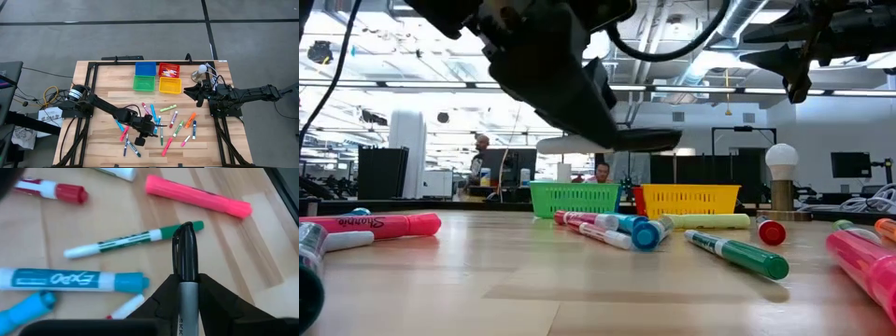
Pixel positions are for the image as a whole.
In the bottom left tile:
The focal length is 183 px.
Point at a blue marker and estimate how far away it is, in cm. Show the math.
Location: (70, 279)
Edge pixels: (69, 291), (70, 269)
Span in pixels = √((70 − 69)² + (291 − 269)²) = 22 px
Physical span ≈ 1.7 cm
Depth = focal length × physical span / span in pixels = 183 × 1.7 / 22 = 14.1 cm
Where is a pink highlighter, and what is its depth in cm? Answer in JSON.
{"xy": [198, 195], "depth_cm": 19.7}
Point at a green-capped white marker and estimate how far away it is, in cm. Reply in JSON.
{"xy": [135, 241], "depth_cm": 17.4}
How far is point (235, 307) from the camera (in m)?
0.07
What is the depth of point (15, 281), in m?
0.14
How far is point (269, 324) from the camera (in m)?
0.04
